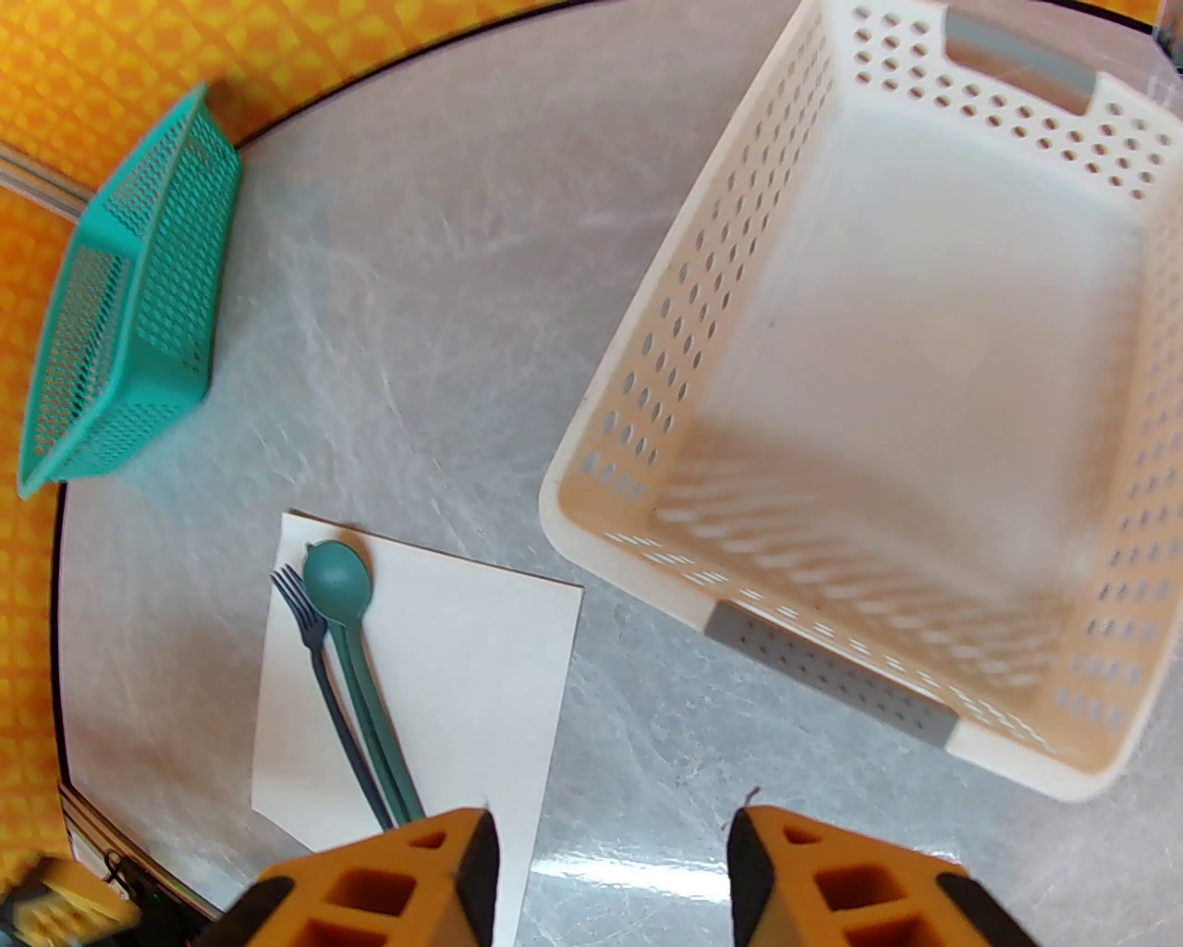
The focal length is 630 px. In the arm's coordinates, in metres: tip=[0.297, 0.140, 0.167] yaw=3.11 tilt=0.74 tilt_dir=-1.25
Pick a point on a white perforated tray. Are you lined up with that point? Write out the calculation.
White perforated tray: pixel (881, 409)
Where the gripper would land if lowered straight down: (726, 703)
Gap right in the picture: about 0.073 m
Gap up in the picture: about 0.117 m
Picture right, in the arm's axes = (cos(yaw), sin(yaw)) = (cos(3.11), sin(3.11)) = (-1.000, 0.032)
Picture up, in the arm's axes = (-sin(yaw), cos(yaw)) = (-0.032, -1.000)
Move = gap right * picture right + gap up * picture up = 0.073 * (-1.000, 0.032) + 0.117 * (-0.032, -1.000) = (-0.077, -0.115) m
Target = tip + move = (0.297, 0.140) + (-0.077, -0.115) = (0.220, 0.025) m
Length of the move = sqrt((-0.077)^2 + (-0.115)^2) = 0.138 m
Lined up (within 0.02 m)? 0.138 >= 0.02, so no
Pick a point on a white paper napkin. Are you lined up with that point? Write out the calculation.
White paper napkin: pixel (469, 643)
Where the gripper would land if lowered straight down: (726, 703)
Gap right in the picture: about -0.120 m
Gap up in the picture: about 0.026 m
Picture right, in the arm's axes = (cos(yaw), sin(yaw)) = (cos(3.11), sin(3.11)) = (-1.000, 0.032)
Picture up, in the arm's axes = (-sin(yaw), cos(yaw)) = (-0.032, -1.000)
Move = gap right * picture right + gap up * picture up = -0.120 * (-1.000, 0.032) + 0.026 * (-0.032, -1.000) = (0.119, -0.030) m
Target = tip + move = (0.297, 0.140) + (0.119, -0.030) = (0.416, 0.110) m
Length of the move = sqrt(0.119^2 + (-0.030)^2) = 0.123 m
Lined up (within 0.02 m)? 0.123 >= 0.02, so no
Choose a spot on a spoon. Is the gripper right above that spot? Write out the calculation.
Spoon: pixel (338, 584)
Where the gripper would land if lowered straight down: (726, 703)
Gap right in the picture: about -0.192 m
Gap up in the picture: about 0.054 m
Picture right, in the arm's axes = (cos(yaw), sin(yaw)) = (cos(3.11), sin(3.11)) = (-1.000, 0.032)
Picture up, in the arm's axes = (-sin(yaw), cos(yaw)) = (-0.032, -1.000)
Move = gap right * picture right + gap up * picture up = -0.192 * (-1.000, 0.032) + 0.054 * (-0.032, -1.000) = (0.190, -0.060) m
Target = tip + move = (0.297, 0.140) + (0.190, -0.060) = (0.487, 0.080) m
Length of the move = sqrt(0.190^2 + (-0.060)^2) = 0.199 m
Lined up (within 0.02 m)? 0.199 >= 0.02, so no
